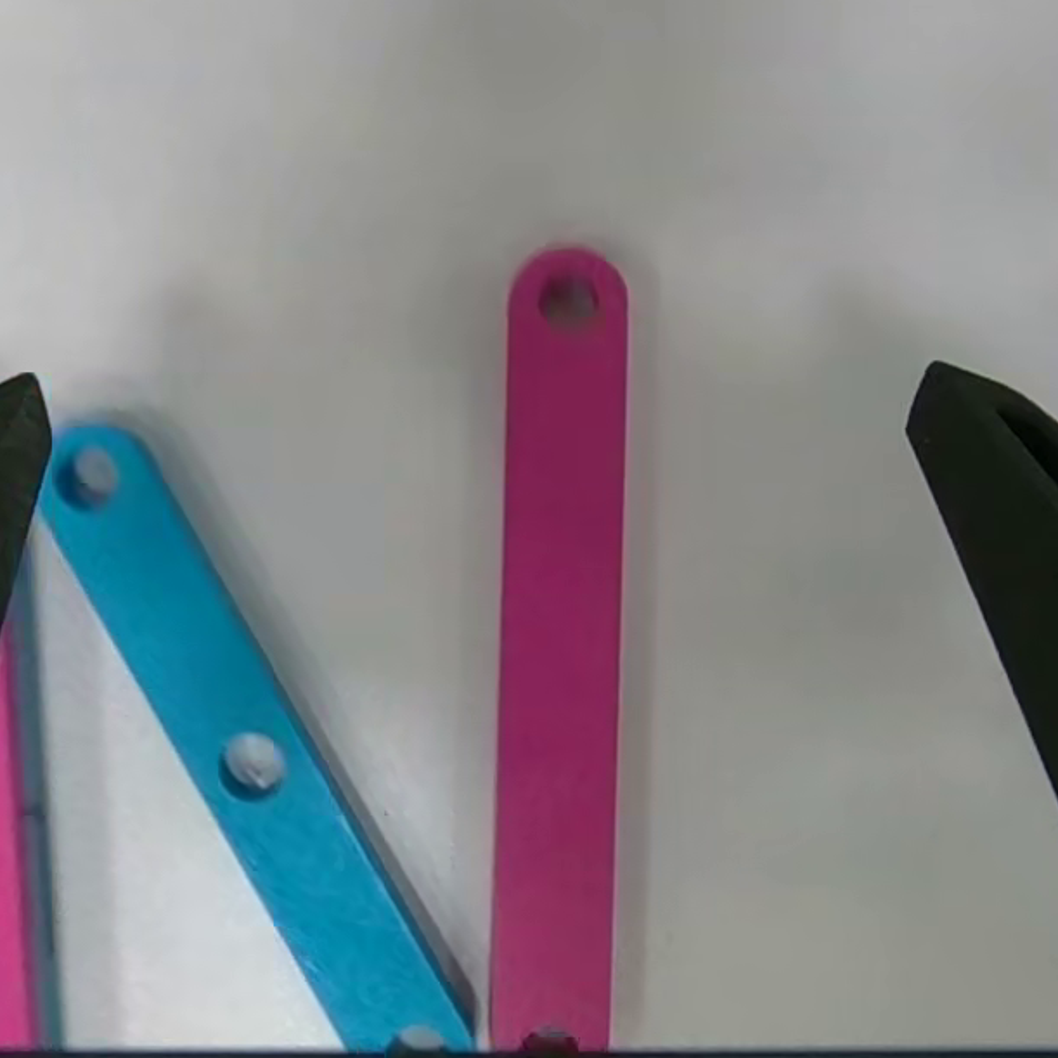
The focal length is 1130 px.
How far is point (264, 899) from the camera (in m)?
0.170
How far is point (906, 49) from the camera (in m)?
0.171
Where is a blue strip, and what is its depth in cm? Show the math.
Location: (127, 539)
Edge pixels: (193, 779), (297, 721)
Size in the image = √((297 - 193)² + (779 - 721)²) = 119 px
Physical size ≈ 1.8 cm
Depth = focal length · physical size / size in the image = 1130 · 1.8 / 119 = 17.1 cm
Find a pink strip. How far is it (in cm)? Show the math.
Location: (549, 807)
Edge pixels: (500, 647), (618, 650)
Size in the image = √((618 - 500)² + (650 - 647)²) = 118 px
Physical size ≈ 1.7 cm
Depth = focal length · physical size / size in the image = 1130 · 1.7 / 118 = 16.3 cm
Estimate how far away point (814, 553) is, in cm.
17.0
